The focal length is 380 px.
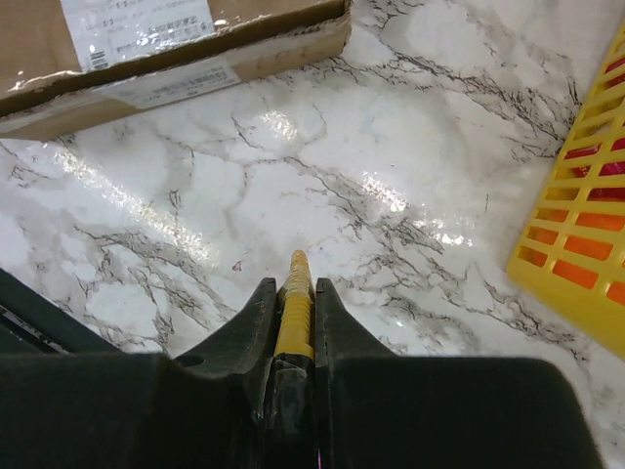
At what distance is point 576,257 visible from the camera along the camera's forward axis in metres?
0.20

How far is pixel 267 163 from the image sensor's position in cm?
28.3

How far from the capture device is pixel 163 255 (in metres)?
0.29

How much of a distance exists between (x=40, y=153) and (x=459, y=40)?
0.32 metres

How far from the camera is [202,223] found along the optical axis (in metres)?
0.29

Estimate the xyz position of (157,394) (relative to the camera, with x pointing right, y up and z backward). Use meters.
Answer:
(-0.015, -0.015, -0.036)

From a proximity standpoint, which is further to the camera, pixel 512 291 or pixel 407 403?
pixel 512 291

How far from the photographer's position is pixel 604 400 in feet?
0.97

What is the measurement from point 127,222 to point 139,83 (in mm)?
111

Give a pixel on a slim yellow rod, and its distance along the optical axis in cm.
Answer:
(295, 317), 10.7 cm

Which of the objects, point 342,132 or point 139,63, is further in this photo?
point 342,132

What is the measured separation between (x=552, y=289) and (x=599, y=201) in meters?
0.05

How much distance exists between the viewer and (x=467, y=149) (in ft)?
0.92

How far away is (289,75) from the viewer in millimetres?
277

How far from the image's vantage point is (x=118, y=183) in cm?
28.5

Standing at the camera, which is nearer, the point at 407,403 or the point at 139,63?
the point at 407,403

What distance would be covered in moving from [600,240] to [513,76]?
0.485 ft

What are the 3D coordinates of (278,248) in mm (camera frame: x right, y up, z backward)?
(-27, -9, -288)
